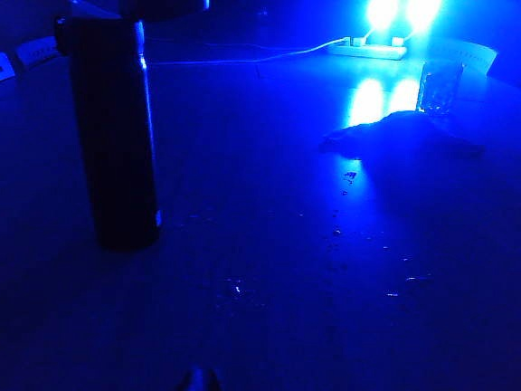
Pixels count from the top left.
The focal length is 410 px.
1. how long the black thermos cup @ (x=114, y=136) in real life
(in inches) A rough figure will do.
8 in.
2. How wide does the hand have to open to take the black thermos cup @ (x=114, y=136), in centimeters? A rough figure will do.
6 cm.
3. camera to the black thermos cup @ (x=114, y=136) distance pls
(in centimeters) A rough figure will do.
35 cm.
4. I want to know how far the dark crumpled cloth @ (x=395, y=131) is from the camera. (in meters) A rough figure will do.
0.70 m.
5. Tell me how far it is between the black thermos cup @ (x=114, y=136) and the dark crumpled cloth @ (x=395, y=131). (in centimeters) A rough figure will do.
52 cm.
